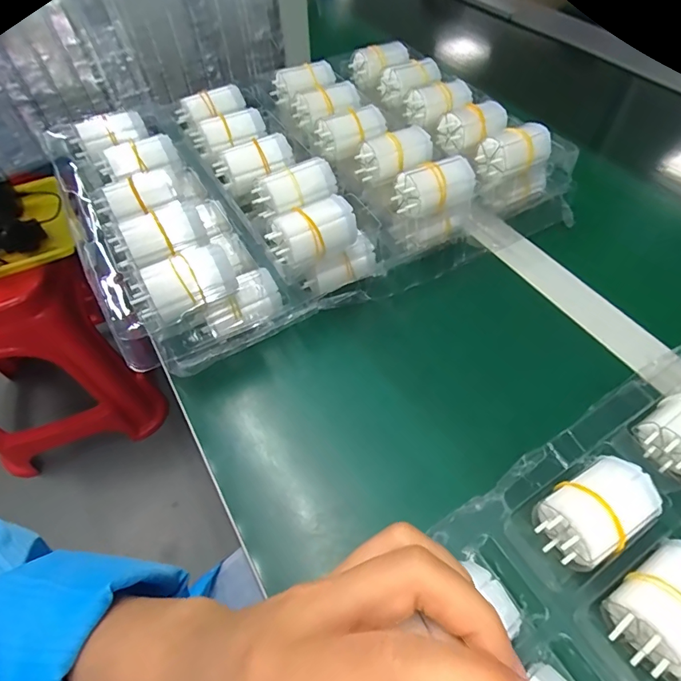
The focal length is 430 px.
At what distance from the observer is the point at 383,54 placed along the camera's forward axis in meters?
0.456

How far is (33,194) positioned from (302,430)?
572mm

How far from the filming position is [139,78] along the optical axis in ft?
1.470

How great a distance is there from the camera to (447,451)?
0.938ft

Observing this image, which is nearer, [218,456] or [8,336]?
[218,456]

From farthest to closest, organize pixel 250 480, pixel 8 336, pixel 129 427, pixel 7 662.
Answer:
pixel 129 427
pixel 8 336
pixel 250 480
pixel 7 662

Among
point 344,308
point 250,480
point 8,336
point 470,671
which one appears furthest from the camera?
point 8,336

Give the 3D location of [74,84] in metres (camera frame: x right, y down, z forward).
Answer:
(-0.214, -0.205, 0.346)

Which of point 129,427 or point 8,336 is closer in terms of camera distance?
point 8,336

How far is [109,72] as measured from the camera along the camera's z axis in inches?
16.09

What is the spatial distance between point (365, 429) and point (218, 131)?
0.915 ft

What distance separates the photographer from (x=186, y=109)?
38.3 centimetres

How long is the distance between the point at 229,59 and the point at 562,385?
506 mm

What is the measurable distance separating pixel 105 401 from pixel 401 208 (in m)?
0.703

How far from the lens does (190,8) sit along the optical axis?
462 millimetres

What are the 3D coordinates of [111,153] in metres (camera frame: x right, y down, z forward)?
(-0.176, -0.145, 0.332)

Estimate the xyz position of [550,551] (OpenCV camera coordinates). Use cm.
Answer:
(11.6, 11.7, 23.9)

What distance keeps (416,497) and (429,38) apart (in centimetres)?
237.9

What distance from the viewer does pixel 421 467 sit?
27.8cm

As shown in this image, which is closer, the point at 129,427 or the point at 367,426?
the point at 367,426

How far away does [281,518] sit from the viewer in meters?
0.260

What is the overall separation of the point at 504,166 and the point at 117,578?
0.390 m

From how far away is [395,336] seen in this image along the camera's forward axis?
0.337 meters
